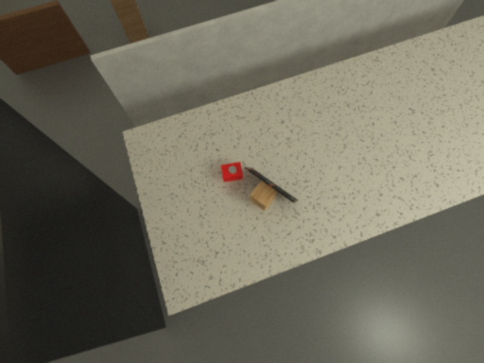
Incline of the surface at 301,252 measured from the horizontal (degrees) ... 0°
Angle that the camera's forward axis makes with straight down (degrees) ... 22°
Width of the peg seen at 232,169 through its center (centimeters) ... 2.3 cm
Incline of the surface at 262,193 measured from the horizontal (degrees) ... 0°
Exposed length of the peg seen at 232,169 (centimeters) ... 0.9 cm
